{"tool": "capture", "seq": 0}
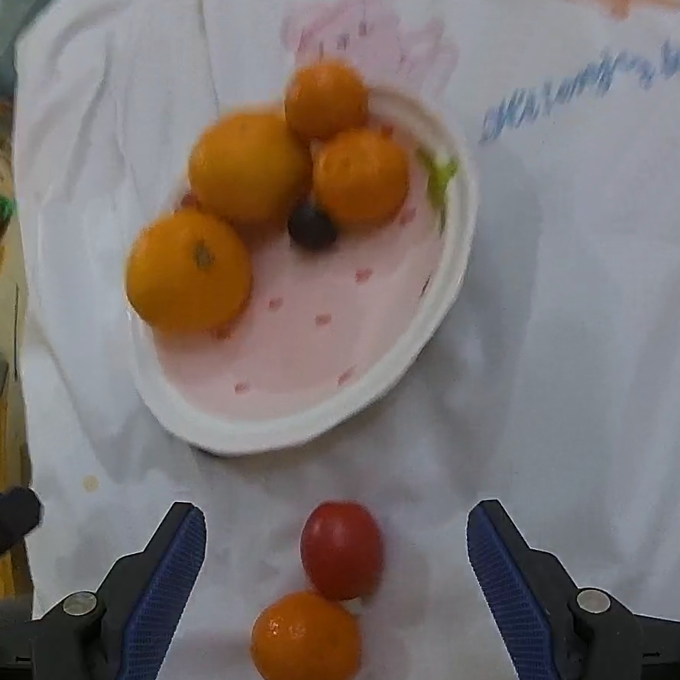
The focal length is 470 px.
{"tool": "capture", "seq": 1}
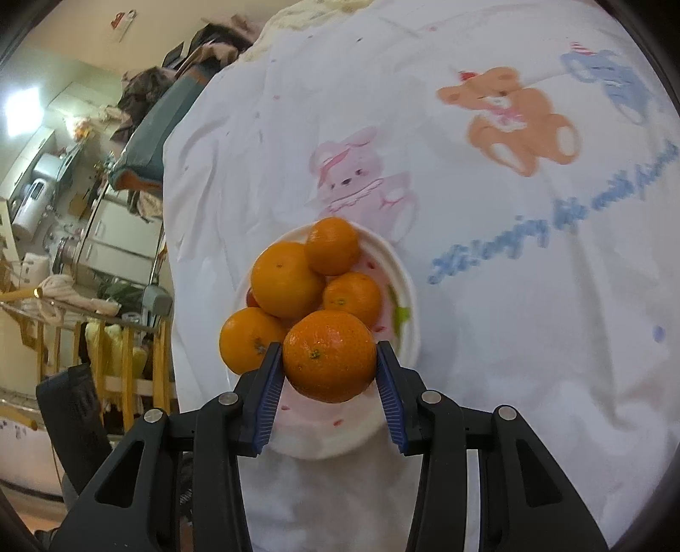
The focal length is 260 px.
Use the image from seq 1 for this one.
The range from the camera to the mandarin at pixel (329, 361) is 3.9 inches.
